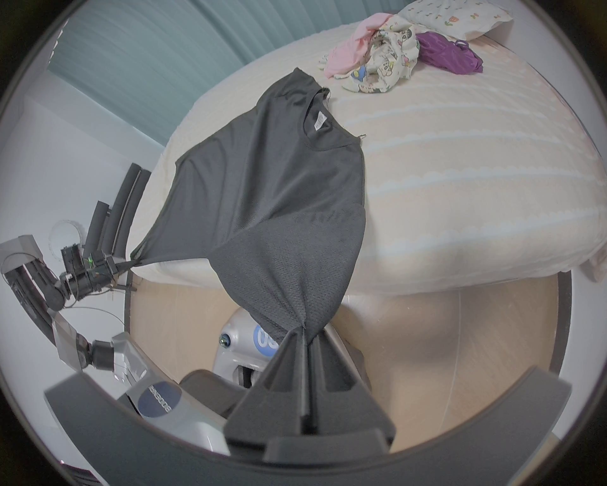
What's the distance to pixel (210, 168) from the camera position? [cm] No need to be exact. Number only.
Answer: 37
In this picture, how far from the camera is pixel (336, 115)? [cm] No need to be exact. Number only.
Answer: 25
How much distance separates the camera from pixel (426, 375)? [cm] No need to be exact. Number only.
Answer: 38
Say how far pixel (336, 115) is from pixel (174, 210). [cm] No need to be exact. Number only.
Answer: 49
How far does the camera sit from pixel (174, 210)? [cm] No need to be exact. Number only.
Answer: 41
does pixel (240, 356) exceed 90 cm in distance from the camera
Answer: No
